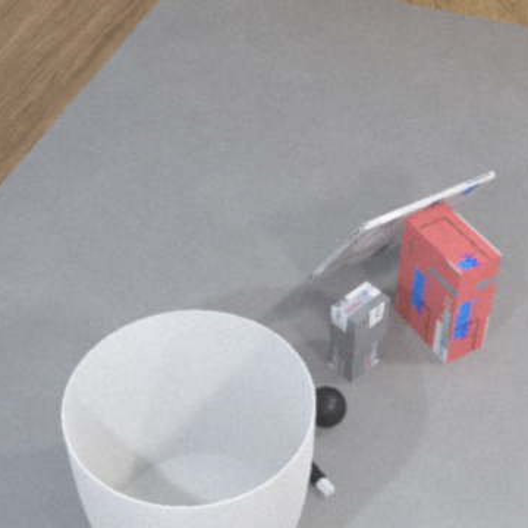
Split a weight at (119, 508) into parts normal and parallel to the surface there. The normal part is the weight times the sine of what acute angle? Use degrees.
Approx. 0°
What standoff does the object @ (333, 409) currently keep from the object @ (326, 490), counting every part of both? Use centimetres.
Approx. 3.6 centimeters
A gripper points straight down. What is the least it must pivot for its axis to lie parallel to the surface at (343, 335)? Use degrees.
Approx. 0°
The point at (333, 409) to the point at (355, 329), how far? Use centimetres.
Approx. 8.4 centimeters
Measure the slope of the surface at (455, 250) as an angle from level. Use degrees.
Approx. 0°
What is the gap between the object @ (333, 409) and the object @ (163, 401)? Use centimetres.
Approx. 6.5 centimeters
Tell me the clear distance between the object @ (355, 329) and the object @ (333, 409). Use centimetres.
Approx. 3.6 centimeters
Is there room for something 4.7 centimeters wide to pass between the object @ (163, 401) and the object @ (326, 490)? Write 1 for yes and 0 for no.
0
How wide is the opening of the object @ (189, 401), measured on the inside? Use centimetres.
Approx. 20.7 centimeters
